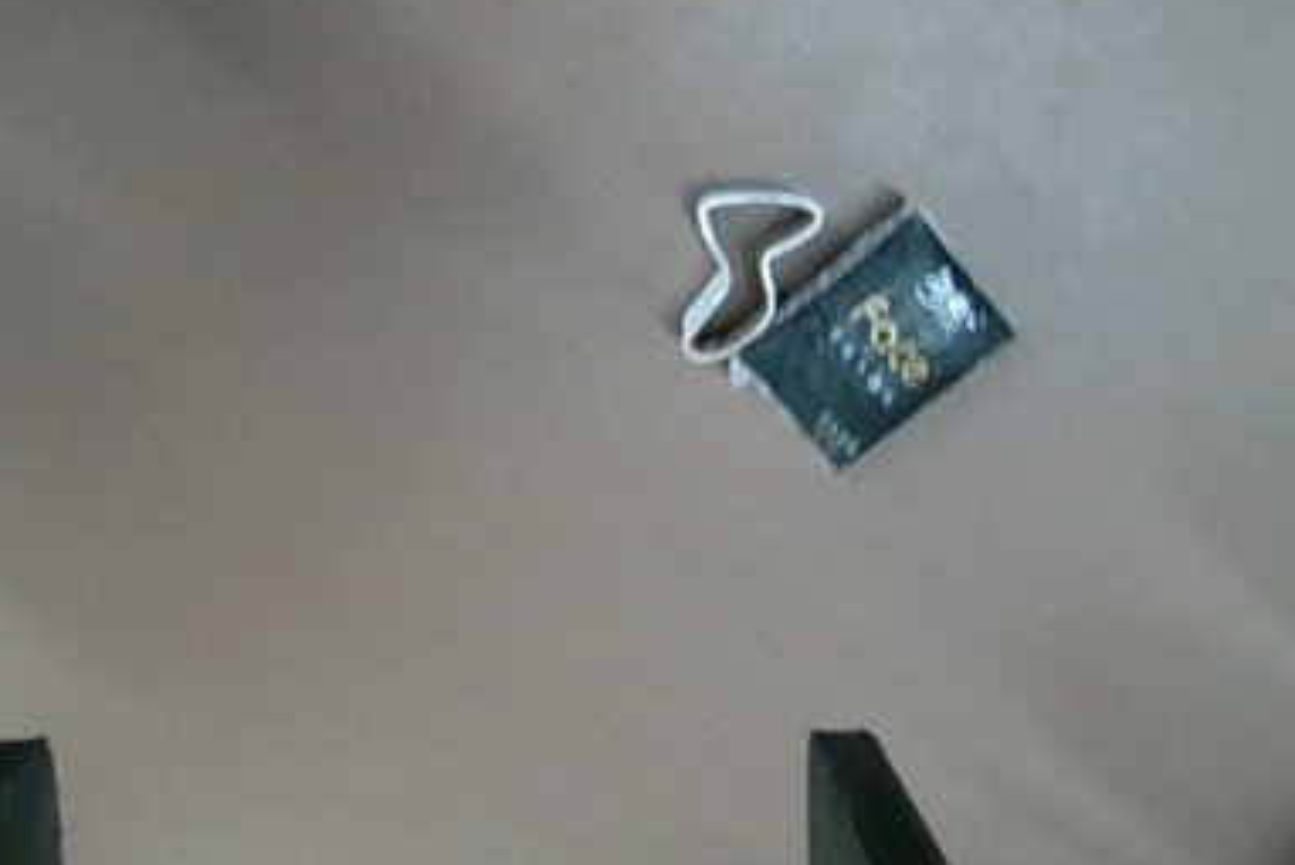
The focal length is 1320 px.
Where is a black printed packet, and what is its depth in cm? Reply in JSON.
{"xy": [893, 327], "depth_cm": 41.0}
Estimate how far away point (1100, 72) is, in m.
0.41
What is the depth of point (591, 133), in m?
0.43
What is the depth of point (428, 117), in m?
0.43
